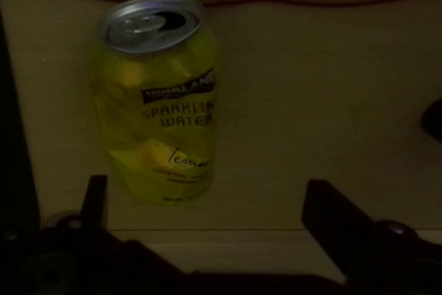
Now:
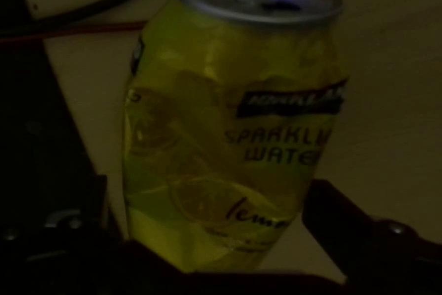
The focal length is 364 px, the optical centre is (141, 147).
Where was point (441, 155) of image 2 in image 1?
[271, 87]
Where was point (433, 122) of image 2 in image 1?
[271, 61]
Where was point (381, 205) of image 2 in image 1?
[226, 120]
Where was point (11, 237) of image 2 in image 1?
on the gripper
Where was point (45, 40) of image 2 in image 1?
out of view
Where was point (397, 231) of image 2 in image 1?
on the gripper
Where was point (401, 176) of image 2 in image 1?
[243, 99]
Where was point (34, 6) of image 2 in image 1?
out of view
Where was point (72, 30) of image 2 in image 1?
out of view
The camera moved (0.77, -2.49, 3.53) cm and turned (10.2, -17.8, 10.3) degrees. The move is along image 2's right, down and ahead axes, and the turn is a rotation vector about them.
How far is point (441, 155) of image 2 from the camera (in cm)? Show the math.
Match in image 1: (271, 87)
Lens distortion: small
Corrected for the turn = (271, 87) rotated by (-10.2, 17.8, -10.3) degrees = (405, 111)
Parallax in y = 111 - 155 = -44 px
Pixels from centre = 111 - 147 = -36 px
Depth = (focal length * move down - pixels from centre * move ahead) / parallax = (364 * (-2.49) - (-36) * 3.53) / (-44) = (-906.36 - (-127.08)) / (-44) = -779.28 / (-44) = 17.7 cm
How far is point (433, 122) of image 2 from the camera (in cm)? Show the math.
Match in image 1: (271, 61)
Lens distortion: small
Corrected for the turn = (271, 61) rotated by (-10.2, 17.8, -10.3) degrees = (396, 83)
Parallax in y = 83 - 122 = -39 px
Pixels from centre = 83 - 147 = -64 px
Depth = (focal length * move down - pixels from centre * move ahead) / parallax = (364 * (-2.49) - (-64) * 3.53) / (-39) = (-906.36 - (-225.92)) / (-39) = -680.44 / (-39) = 17.4 cm
